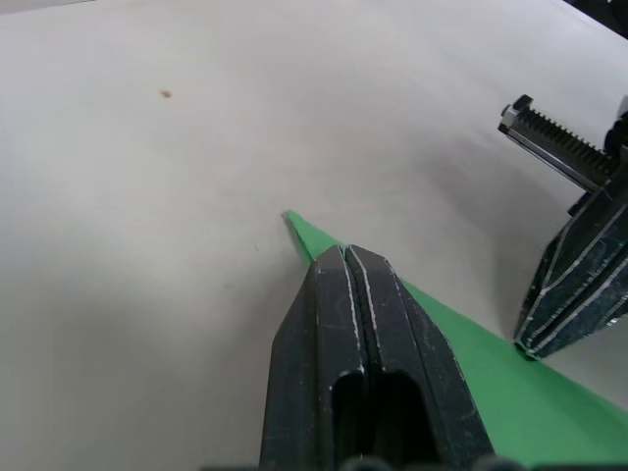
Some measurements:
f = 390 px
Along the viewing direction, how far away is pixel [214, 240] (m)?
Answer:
0.115
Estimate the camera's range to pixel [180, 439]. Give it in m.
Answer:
0.081
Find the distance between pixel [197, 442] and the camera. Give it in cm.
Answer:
8.1
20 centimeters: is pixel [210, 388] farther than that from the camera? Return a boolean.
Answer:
False
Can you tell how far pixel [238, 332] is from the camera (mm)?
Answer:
100
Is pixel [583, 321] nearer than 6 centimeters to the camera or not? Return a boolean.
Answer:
False
